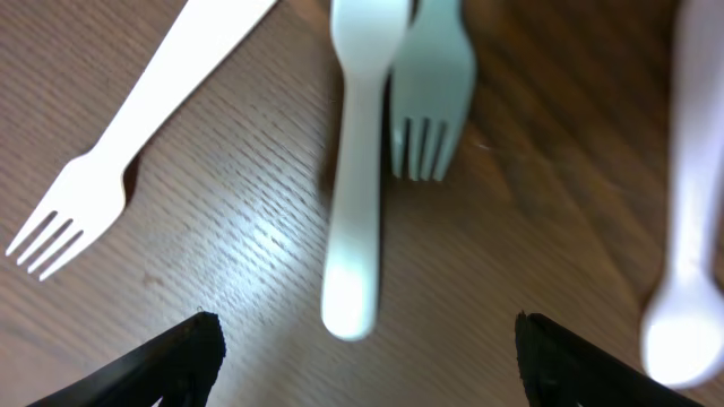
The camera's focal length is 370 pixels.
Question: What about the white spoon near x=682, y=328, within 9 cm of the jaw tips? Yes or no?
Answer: no

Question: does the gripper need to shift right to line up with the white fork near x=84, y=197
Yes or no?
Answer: no

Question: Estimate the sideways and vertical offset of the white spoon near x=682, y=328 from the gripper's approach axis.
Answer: right: 13 cm, down: 4 cm

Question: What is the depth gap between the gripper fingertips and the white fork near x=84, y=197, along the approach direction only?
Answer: 6 cm

